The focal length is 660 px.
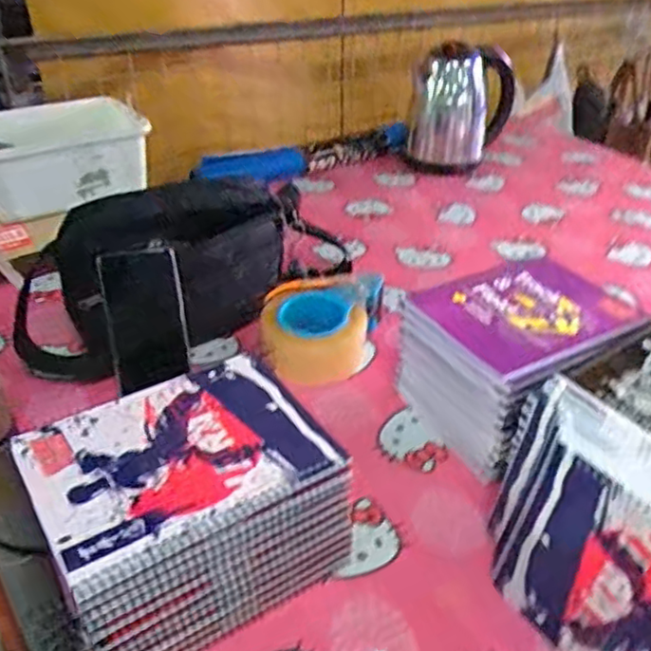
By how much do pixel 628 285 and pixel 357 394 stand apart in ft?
1.52

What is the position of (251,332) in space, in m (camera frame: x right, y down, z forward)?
(-0.090, 0.009, 0.802)

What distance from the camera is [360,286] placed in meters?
0.79

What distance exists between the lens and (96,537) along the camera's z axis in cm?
41.3

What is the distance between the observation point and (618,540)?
1.467ft

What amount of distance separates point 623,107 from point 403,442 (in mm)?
1437

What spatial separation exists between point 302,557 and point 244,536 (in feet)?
0.25

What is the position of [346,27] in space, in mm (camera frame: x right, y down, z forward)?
(42, -584, 1297)

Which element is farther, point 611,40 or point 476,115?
point 611,40

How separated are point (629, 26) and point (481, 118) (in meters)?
0.68

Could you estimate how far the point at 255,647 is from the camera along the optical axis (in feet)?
1.61

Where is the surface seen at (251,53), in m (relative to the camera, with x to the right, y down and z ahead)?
(-0.132, -0.487, 1.188)

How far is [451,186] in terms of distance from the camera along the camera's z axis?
121.2 centimetres

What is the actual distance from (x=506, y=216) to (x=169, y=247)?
63.0 cm

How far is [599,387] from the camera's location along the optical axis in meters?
0.57

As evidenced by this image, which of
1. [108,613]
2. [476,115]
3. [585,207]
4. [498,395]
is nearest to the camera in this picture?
[108,613]

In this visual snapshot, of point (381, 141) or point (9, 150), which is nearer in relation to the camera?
point (9, 150)

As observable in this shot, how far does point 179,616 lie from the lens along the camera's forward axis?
451 millimetres

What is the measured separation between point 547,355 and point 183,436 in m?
0.33

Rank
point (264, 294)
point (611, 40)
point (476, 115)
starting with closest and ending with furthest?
point (264, 294) < point (476, 115) < point (611, 40)

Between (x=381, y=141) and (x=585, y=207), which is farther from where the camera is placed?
(x=381, y=141)

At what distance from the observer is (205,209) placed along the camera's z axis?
709mm

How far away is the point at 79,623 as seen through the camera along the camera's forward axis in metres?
0.40
